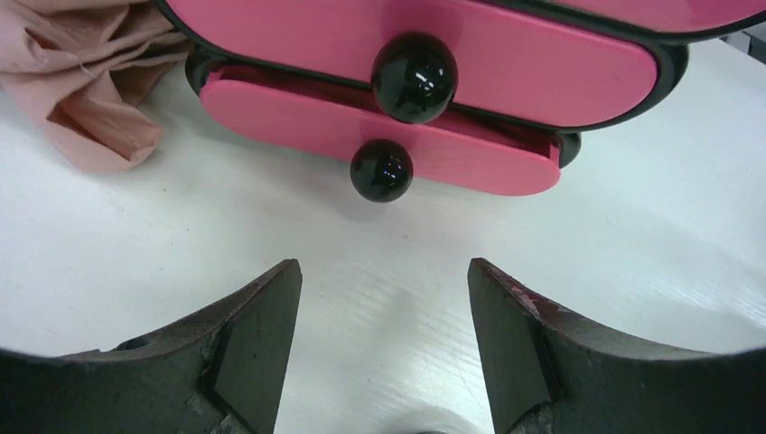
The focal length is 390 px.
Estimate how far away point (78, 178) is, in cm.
19.5
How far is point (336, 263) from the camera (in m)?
0.21
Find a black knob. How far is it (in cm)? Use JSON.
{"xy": [381, 163], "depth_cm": 17.6}
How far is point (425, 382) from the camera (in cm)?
19.7
